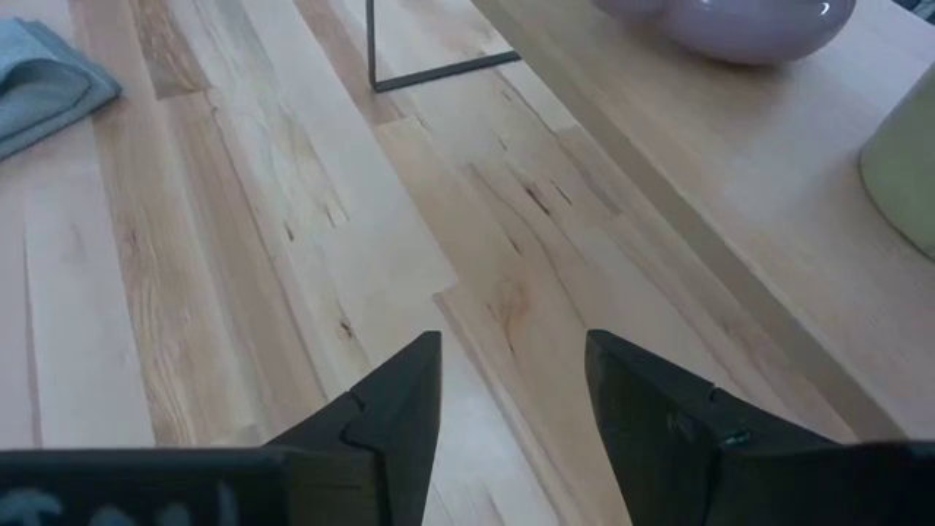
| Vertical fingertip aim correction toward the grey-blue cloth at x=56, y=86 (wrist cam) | up |
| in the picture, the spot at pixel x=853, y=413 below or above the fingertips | below |
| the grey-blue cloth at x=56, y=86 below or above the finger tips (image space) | above |
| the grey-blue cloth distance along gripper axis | 0.241 metres |
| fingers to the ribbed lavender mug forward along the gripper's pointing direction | 0.090 metres |
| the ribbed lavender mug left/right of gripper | right |
